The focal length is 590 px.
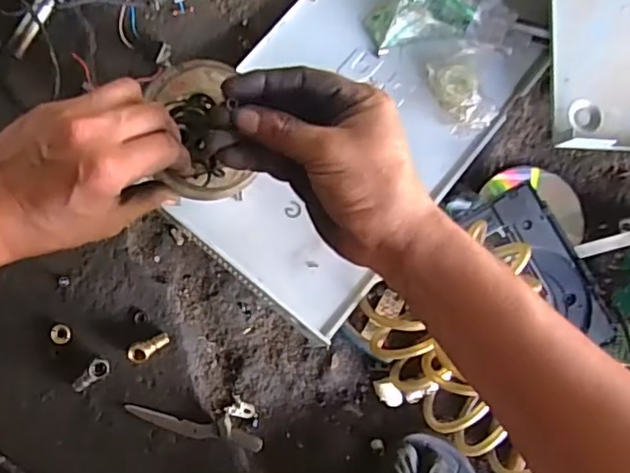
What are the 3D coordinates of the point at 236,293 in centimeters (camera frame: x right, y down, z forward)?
(-8.0, 5.8, 58.9)

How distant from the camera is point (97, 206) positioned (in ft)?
1.137

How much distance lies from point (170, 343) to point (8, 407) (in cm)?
17.5

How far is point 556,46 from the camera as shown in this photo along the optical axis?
1.912 feet

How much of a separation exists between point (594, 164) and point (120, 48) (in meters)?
0.513

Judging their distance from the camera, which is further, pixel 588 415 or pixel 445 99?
pixel 445 99

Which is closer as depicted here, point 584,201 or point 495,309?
point 495,309

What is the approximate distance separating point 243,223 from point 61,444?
285 millimetres

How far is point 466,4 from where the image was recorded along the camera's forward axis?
60.3cm

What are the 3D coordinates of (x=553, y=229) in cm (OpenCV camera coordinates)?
(23.2, -0.7, 59.2)

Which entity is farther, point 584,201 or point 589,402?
point 584,201

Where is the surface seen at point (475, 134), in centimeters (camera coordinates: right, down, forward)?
(15.9, -10.1, 60.2)

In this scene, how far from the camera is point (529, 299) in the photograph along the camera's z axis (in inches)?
13.59

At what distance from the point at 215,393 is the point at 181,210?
18.6cm

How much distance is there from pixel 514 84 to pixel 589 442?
40.1 cm

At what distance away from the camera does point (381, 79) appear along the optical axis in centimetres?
60.4

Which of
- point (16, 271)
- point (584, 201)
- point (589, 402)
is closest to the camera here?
point (589, 402)

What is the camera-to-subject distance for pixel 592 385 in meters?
0.333

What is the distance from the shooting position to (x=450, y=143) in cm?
60.6

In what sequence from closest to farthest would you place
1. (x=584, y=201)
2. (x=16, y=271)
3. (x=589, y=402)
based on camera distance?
(x=589, y=402) < (x=16, y=271) < (x=584, y=201)

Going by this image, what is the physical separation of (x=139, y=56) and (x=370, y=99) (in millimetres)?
315

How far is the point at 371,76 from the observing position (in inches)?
23.77

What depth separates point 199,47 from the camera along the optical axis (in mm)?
588
